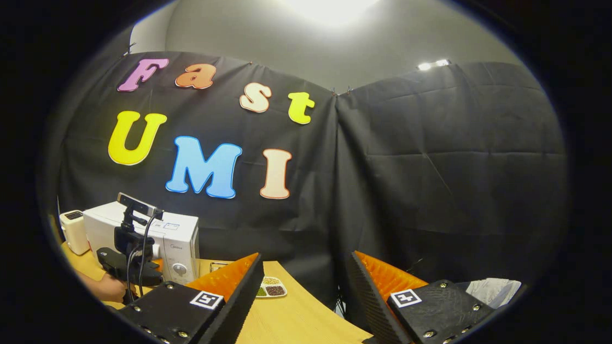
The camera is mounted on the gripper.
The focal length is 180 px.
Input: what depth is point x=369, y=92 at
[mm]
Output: Roughly 998 mm from the viewpoint.
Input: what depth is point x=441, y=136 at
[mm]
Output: Roughly 592 mm from the viewpoint.
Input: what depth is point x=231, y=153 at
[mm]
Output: Roughly 811 mm from the viewpoint.
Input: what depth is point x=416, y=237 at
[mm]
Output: Roughly 592 mm from the viewpoint.
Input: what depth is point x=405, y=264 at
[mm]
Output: Roughly 598 mm from the viewpoint.
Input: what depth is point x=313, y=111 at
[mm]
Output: Roughly 1131 mm from the viewpoint.
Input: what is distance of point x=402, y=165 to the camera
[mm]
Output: It's 728 mm away.
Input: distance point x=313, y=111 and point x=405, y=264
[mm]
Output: roughly 1153 mm
